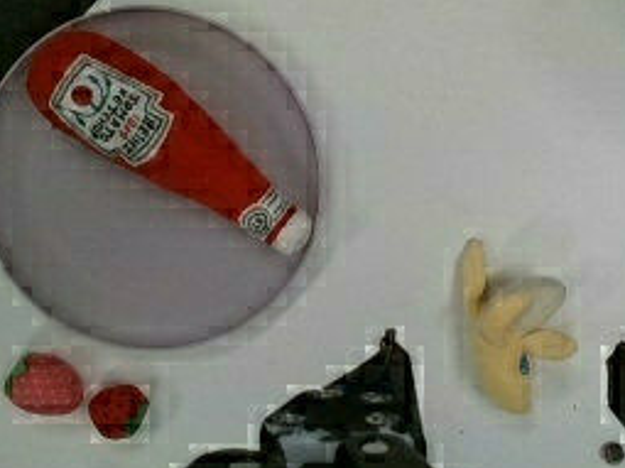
1. Check: the banana at pixel (503,341) nearer than 270 millimetres to camera?
no
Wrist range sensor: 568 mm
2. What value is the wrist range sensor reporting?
The wrist range sensor reports 568 mm.
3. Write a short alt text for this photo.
A robot gripper's view of toy food and a round plate on a white surface.
4. Quick one: depth of the spot at pixel (591,373)?
542 millimetres
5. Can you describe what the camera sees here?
A red plush ketchup bottle lies on a round greyish-purple plate on a white surface. Two strawberry-like objects sit below the plate, and a soft yellow toy that looks like a peeled banana lies to the right. Dark gripper parts show at the bottom and right edges.
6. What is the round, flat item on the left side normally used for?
Serving or holding food
